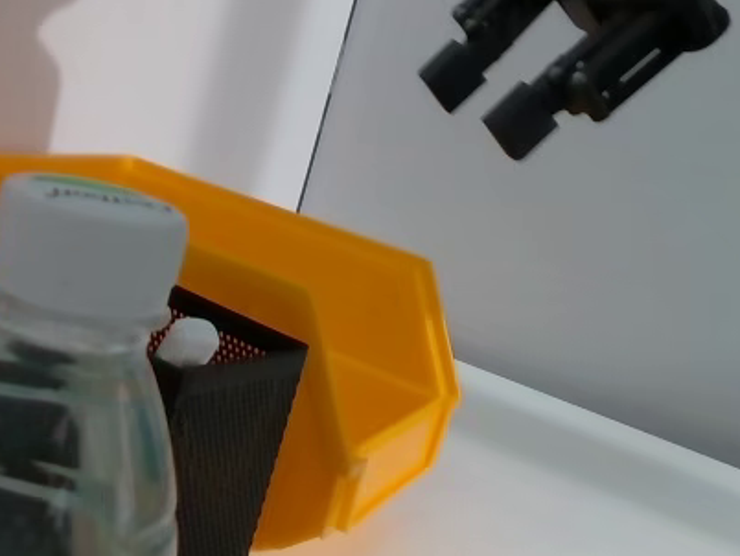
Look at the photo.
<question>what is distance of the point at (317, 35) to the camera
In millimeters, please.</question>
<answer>818 millimeters</answer>
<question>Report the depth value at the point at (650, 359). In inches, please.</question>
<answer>32.9 inches</answer>
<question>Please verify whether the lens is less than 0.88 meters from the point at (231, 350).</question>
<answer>yes</answer>
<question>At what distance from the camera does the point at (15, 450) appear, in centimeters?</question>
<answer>18.7 centimeters</answer>
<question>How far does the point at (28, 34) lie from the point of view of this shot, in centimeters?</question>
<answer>54.7 centimeters</answer>
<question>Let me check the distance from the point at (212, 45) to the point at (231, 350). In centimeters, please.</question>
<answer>34.5 centimeters</answer>
